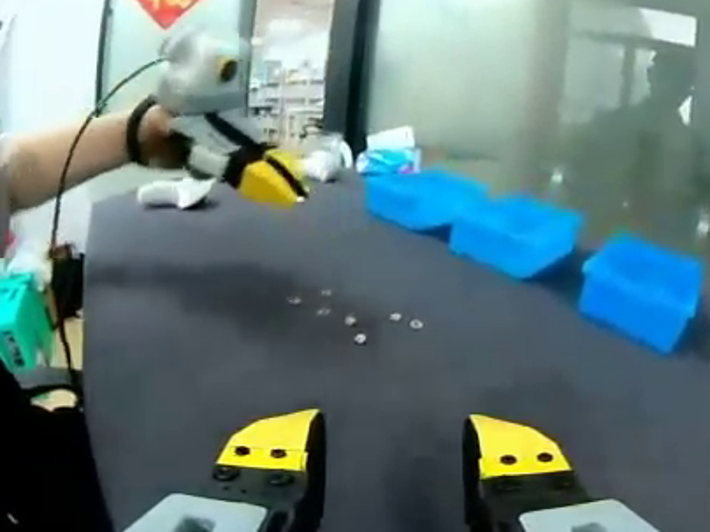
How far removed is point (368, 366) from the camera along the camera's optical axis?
0.828 feet

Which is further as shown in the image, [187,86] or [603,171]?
[603,171]

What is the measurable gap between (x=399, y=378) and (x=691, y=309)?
0.257 metres

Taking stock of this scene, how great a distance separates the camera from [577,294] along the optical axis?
0.352m

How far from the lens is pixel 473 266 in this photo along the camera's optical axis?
1.351 ft

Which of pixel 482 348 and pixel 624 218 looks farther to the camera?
pixel 624 218

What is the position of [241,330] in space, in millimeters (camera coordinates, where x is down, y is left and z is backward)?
(51, 89, -279)

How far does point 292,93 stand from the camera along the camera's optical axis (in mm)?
1430

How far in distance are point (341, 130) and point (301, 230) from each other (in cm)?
59.5

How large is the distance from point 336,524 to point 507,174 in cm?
68.2

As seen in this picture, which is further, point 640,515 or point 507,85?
point 507,85

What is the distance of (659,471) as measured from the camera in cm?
14.1

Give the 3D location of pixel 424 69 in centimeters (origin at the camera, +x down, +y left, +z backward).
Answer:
(-45.8, -15.4, -76.8)

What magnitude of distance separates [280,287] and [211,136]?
0.151m

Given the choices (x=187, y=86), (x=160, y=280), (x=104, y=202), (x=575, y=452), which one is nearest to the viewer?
(x=575, y=452)

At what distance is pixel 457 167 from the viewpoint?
0.768m

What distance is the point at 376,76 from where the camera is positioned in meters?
0.902

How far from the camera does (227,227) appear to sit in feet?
1.579

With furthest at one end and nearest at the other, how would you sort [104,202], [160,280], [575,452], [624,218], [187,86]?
1. [104,202]
2. [624,218]
3. [160,280]
4. [187,86]
5. [575,452]

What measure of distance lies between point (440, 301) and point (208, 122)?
26.3 centimetres

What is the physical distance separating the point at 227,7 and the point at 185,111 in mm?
1650

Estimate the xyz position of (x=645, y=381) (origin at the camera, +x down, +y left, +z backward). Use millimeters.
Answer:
(98, -225, -217)

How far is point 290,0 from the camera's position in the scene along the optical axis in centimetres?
128.8
